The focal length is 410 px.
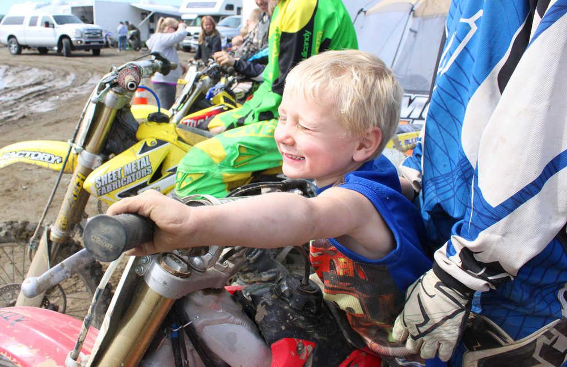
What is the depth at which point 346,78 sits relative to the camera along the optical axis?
120 cm

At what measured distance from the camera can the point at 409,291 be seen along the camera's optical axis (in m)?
1.17

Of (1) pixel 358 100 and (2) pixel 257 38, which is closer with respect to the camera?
(1) pixel 358 100

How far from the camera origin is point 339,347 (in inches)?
51.9

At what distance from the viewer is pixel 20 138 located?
6926 millimetres

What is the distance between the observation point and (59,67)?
15570 mm

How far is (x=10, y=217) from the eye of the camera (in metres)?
4.24

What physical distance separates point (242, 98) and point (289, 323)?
415cm

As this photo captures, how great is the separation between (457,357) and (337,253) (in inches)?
19.7

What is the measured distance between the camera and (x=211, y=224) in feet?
2.76

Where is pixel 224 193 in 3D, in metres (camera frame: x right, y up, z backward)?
(-0.36, -0.06, -2.44)

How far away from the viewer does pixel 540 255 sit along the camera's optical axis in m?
1.05

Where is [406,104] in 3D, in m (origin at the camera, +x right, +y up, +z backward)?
(2.01, 1.30, -6.66)

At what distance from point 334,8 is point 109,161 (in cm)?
174

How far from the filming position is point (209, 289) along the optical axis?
1286 millimetres

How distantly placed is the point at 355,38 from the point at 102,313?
2242 millimetres

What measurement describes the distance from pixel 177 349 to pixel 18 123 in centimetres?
841

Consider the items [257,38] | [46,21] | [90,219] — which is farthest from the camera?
[46,21]

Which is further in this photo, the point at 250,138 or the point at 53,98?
the point at 53,98

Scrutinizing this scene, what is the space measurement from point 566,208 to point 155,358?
119 cm

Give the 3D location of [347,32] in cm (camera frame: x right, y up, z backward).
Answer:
(41, 97, -261)

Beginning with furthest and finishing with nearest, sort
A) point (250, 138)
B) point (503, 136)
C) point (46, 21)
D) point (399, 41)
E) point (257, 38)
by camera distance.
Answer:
1. point (46, 21)
2. point (399, 41)
3. point (257, 38)
4. point (250, 138)
5. point (503, 136)

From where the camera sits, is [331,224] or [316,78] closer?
[331,224]
